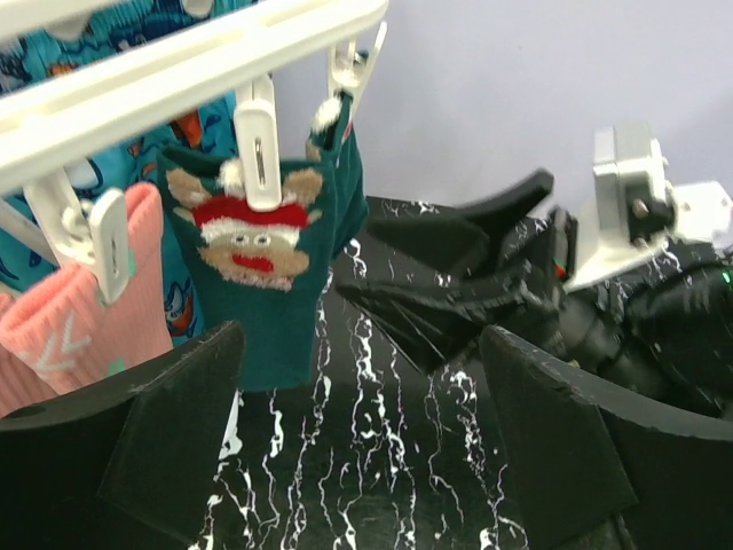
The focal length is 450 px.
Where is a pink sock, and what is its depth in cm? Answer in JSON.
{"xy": [80, 331], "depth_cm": 15.2}
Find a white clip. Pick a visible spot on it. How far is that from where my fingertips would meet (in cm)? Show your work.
Where the fingertips would meet: at (362, 337), depth ≈ 14.9 cm
White clip: at (261, 138), depth ≈ 17.1 cm
Ahead = object depth − fingertip depth = 17.1 − 14.9 = 2.2 cm
Right of the fingertips ≈ -3.9 cm
Down from the fingertips ≈ -7.3 cm
Total distance = √(ahead² + right² + down²) = √(2.2² + (-3.9)² + (-7.3)²) = 8.6 cm
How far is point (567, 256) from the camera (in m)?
0.232
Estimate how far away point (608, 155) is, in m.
0.196
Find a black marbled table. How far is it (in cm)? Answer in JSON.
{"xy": [379, 378], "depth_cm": 58.3}
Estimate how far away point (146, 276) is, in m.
0.181
